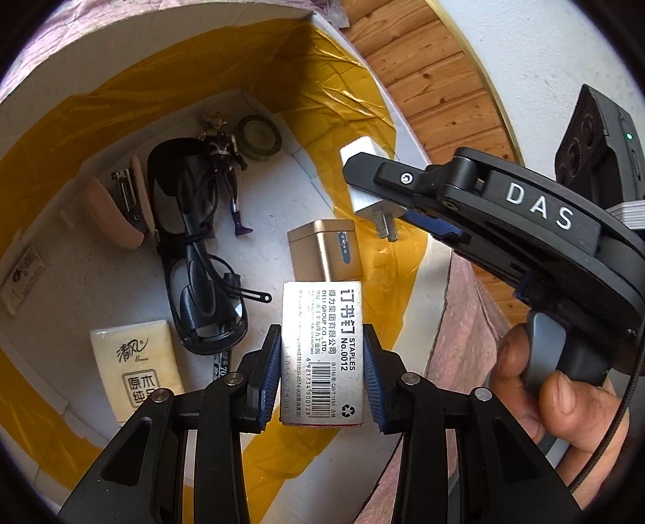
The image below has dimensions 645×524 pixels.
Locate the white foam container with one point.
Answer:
(101,73)

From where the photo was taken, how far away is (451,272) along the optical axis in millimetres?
517

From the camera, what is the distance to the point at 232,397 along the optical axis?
6.9 cm

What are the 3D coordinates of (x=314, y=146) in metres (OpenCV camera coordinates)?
(-0.005, -0.114, 0.217)

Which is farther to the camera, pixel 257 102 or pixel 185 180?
pixel 257 102

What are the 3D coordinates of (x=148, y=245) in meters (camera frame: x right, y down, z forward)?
(-0.117, -0.015, 0.141)

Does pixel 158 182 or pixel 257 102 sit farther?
pixel 257 102

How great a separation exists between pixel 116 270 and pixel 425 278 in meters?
0.222

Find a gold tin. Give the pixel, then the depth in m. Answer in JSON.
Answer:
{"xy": [325, 250], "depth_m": 0.190}

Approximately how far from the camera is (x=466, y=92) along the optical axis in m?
0.362

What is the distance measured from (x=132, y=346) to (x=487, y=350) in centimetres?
97.7

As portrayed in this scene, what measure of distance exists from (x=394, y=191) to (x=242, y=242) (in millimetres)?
131

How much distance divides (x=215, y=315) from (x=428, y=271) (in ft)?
0.513

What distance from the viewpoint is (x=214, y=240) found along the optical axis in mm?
176

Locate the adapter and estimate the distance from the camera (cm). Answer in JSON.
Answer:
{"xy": [377, 205], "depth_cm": 11.1}

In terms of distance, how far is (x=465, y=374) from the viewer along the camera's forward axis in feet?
1.819

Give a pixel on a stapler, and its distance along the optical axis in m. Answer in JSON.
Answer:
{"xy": [121, 210], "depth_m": 0.115}

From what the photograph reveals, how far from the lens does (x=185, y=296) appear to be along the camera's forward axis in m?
0.135

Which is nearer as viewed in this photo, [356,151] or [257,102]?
[356,151]

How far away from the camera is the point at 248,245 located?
0.196 m

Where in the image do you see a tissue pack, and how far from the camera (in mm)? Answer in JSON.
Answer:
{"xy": [135, 371], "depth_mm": 105}

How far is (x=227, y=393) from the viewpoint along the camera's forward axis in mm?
69

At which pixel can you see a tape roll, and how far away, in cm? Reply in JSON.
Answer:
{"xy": [259, 137], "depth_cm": 20.4}
